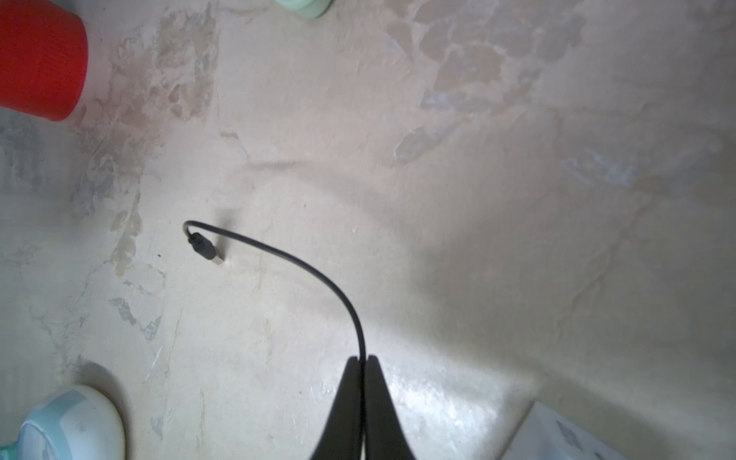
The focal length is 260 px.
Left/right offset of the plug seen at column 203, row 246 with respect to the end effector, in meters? 0.110 meters left, more or less.
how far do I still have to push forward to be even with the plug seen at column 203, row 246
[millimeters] The plug seen at column 203, row 246: 88 millimeters.
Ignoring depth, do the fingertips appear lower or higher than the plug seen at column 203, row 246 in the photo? In the photo, the fingertips appear lower than the plug seen at column 203, row 246.
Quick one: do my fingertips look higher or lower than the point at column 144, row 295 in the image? In the image, the fingertips appear lower than the point at column 144, row 295.
